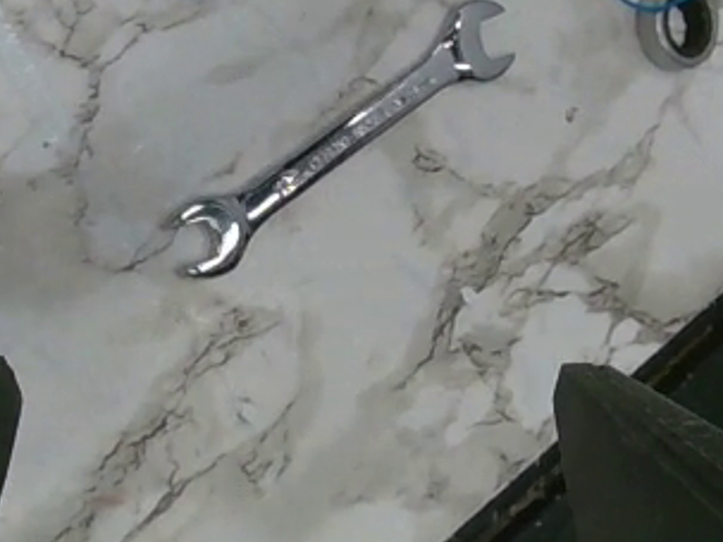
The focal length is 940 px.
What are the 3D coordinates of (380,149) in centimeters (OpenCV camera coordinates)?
(0.6, -4.2, 32.0)

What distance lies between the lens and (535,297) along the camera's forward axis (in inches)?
14.10

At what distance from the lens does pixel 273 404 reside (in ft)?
0.999

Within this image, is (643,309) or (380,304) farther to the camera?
(643,309)

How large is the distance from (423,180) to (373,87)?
37 millimetres

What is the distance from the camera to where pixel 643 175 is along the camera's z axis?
1.259ft

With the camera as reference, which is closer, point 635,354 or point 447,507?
point 447,507

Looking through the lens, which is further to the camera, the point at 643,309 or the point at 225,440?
the point at 643,309

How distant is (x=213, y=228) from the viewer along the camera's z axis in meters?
0.289

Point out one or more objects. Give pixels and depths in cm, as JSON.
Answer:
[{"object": "wrench", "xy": [344, 144], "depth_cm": 30.8}]

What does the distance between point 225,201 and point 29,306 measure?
0.219ft

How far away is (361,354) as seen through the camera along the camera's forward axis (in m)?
0.320

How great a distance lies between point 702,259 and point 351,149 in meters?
0.180

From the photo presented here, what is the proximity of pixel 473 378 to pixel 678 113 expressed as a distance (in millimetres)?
147

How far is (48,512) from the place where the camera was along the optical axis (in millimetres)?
269

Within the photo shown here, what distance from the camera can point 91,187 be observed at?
0.271 metres

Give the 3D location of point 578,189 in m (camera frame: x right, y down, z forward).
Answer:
(0.084, -0.032, 0.367)

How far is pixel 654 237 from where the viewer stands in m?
0.389
